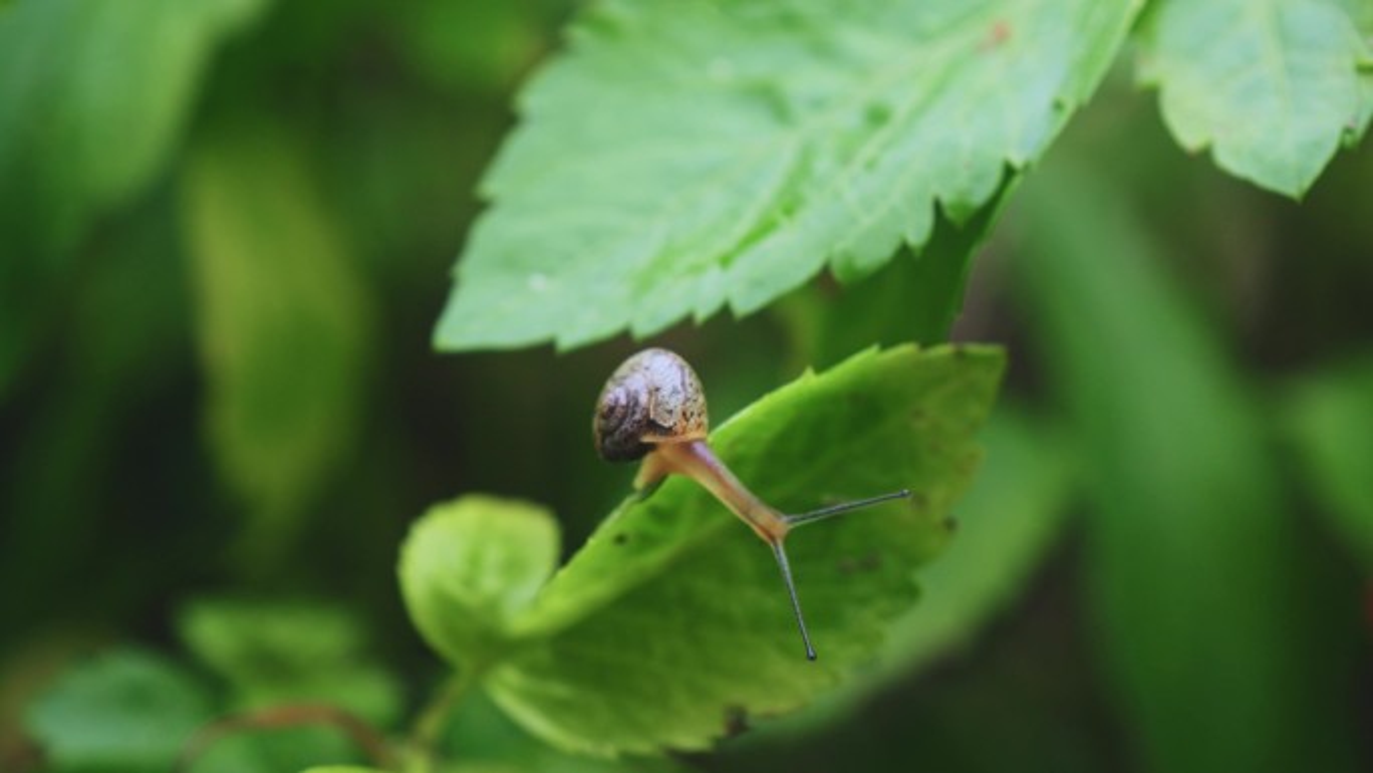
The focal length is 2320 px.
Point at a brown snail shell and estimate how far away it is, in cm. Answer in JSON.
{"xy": [649, 406], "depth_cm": 14.7}
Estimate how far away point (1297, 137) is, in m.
0.145
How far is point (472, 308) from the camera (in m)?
0.155
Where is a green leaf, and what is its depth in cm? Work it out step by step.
Location: (721, 587)
Opposite edges: (532, 731), (998, 370)
Apparent span = √((998 - 532)² + (731 - 370)²) = 589 px
Physical span ≈ 3.7 cm
Distance = focal length × physical span / apparent span = 2320 × 3.7 / 589 = 14.6 cm
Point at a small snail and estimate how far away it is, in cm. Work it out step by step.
Location: (681, 446)
Opposite edges: (613, 378), (813, 651)
Apparent span = √((813 - 613)² + (651 - 378)²) = 338 px
Physical span ≈ 2.2 cm
Distance = focal length × physical span / apparent span = 2320 × 2.2 / 338 = 15.1 cm
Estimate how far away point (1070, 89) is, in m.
0.149
